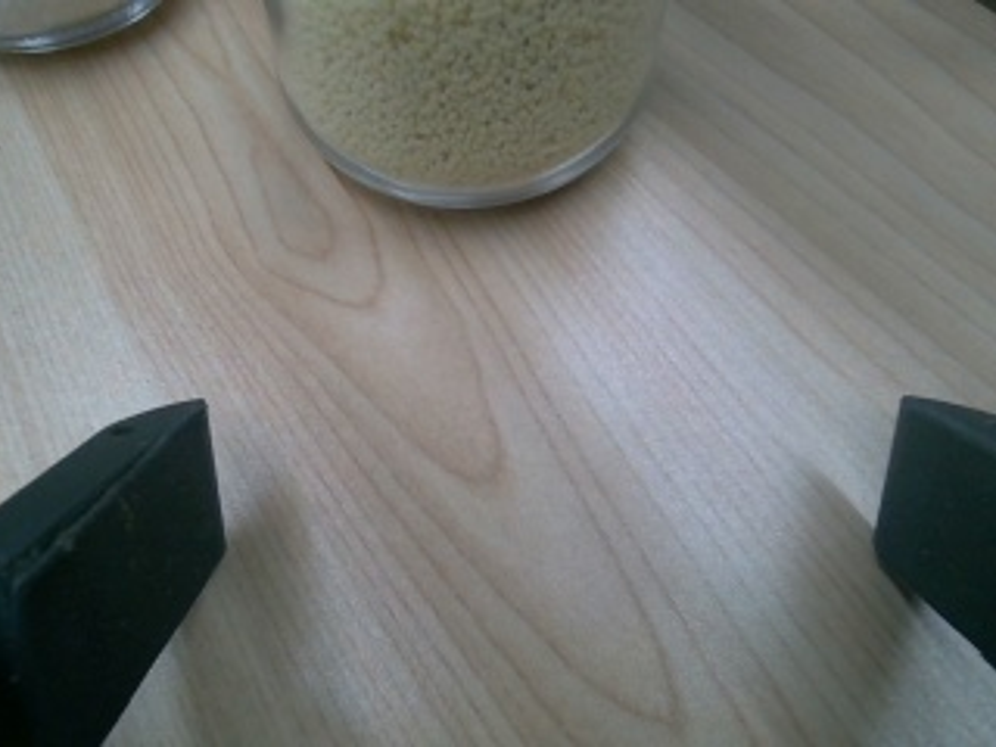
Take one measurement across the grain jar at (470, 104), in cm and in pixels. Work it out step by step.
Physical span ≈ 4.9 cm
Opposite edges: (291, 104), (636, 104)
Span in pixels = 636 - 291 = 345 px
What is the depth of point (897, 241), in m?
0.105
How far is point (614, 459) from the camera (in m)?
0.089
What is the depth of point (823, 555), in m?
0.084
